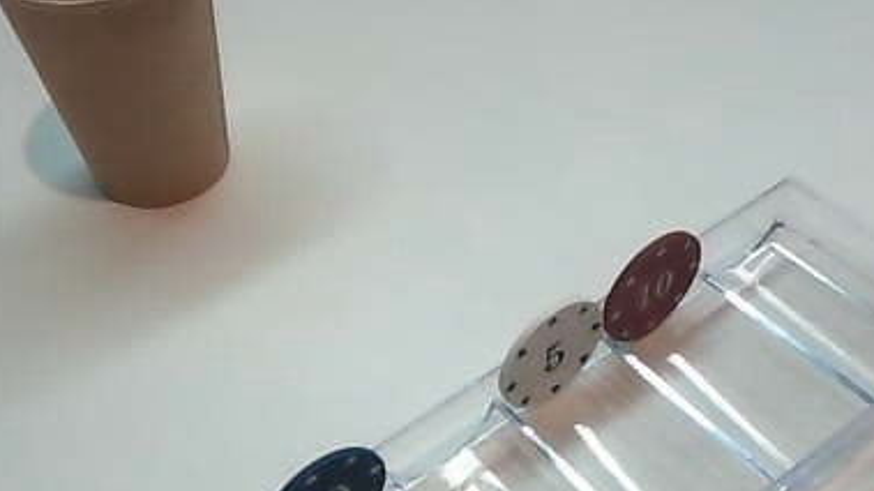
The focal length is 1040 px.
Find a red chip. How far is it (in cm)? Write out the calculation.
Location: (653, 284)
Endpoints: (605, 331), (697, 240)
Size in the image = √((697 - 605)² + (331 - 240)²) = 129 px
Physical size ≈ 3.9 cm
Depth = focal length × physical size / size in the image = 1040 × 3.9 / 129 = 31.4 cm
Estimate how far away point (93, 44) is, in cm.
32.0
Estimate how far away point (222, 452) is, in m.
0.318
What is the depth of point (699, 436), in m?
0.306
